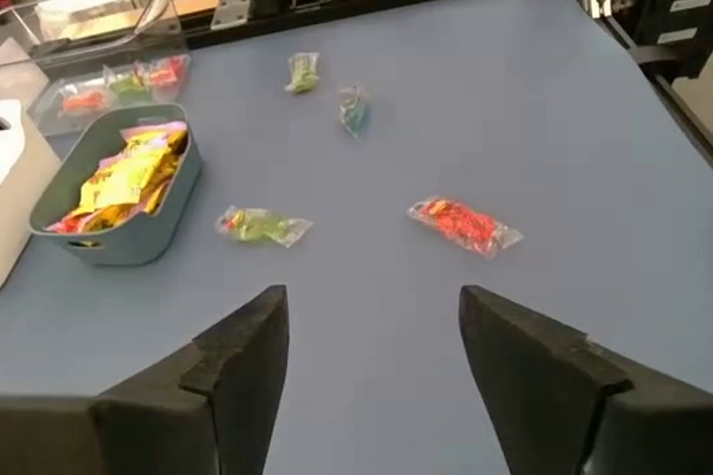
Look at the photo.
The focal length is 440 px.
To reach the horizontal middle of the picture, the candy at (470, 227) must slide left.
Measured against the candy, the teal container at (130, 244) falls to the left in the image.
